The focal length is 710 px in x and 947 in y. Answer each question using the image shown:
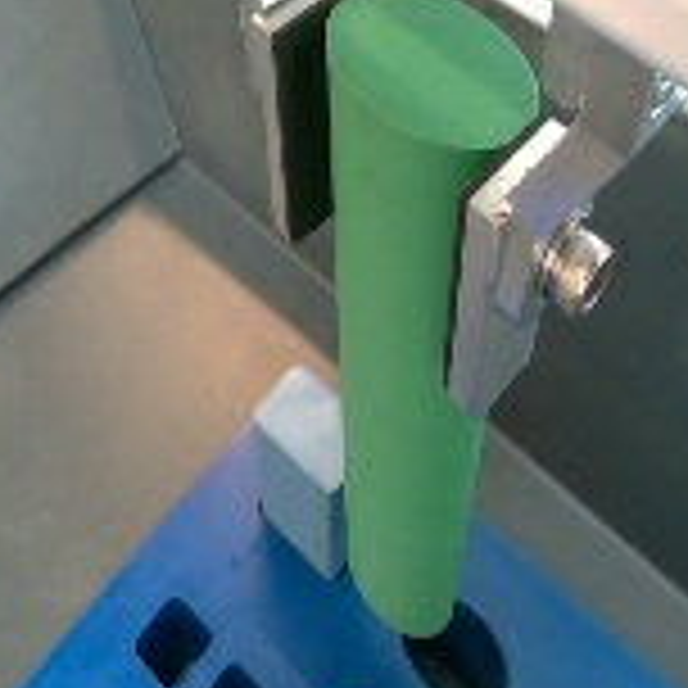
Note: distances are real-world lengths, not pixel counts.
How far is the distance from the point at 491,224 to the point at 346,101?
3.3cm

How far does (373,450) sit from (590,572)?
21.4 cm

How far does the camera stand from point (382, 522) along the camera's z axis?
0.617 ft

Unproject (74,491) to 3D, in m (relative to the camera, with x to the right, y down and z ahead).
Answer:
(-0.137, 0.057, 0.360)

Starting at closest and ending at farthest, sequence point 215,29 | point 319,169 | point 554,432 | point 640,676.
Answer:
point 319,169
point 640,676
point 554,432
point 215,29

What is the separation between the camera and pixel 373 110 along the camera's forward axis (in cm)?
12.1

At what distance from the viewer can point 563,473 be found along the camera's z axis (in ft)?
1.189

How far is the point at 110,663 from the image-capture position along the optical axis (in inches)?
10.42

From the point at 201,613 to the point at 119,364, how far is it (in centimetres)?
16.1

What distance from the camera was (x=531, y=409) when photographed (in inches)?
14.28

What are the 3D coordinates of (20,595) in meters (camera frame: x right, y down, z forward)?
(-0.153, 0.089, 0.331)

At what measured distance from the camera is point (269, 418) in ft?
0.856

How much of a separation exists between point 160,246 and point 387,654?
26.0cm

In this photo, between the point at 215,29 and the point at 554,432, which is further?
the point at 215,29

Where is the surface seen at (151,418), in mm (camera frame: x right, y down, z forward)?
(-104, 31, 383)

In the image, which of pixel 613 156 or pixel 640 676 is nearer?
pixel 613 156

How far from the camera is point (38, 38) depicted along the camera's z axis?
17.57 inches

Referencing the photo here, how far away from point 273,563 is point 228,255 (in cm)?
19.7

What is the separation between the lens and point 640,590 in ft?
1.104

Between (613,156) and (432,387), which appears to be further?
(432,387)

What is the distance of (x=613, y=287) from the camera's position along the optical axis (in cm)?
31.4

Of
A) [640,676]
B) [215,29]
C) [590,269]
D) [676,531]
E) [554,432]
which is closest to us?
[590,269]

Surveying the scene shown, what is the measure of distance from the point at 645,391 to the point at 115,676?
0.245 m
